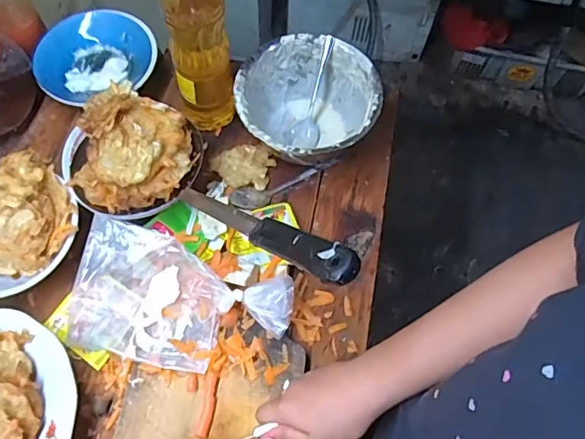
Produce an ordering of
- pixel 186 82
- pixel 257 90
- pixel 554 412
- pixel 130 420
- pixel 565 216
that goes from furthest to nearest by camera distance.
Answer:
1. pixel 565 216
2. pixel 257 90
3. pixel 186 82
4. pixel 130 420
5. pixel 554 412

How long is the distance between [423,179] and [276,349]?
1.12 m

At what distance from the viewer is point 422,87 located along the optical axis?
1.72m

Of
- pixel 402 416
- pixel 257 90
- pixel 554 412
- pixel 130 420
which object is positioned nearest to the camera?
pixel 554 412

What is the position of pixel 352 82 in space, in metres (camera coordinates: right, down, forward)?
(0.078, -0.179, 0.653)

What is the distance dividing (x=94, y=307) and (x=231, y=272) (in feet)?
0.51

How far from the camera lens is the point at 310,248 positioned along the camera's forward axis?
0.36 metres

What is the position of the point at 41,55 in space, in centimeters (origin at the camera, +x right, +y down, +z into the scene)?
(-32.6, -21.4, 64.7)

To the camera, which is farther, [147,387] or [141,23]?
[141,23]

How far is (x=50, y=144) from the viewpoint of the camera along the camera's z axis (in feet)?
2.22

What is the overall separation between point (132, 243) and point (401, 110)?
1.32 metres

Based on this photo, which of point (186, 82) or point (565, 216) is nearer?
point (186, 82)

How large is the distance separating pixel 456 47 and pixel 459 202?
0.51 m

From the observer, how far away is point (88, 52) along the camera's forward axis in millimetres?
672

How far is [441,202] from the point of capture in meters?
1.53

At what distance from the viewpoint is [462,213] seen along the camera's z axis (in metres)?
1.51

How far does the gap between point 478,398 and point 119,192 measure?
0.42 m

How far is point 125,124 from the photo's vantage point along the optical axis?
56.7 cm

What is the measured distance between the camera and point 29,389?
0.50 metres

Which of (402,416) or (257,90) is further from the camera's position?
(257,90)

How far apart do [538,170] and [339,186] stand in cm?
112.6

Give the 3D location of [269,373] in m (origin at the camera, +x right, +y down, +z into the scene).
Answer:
(-0.024, 0.159, 0.530)

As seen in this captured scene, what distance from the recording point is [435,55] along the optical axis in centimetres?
167.0
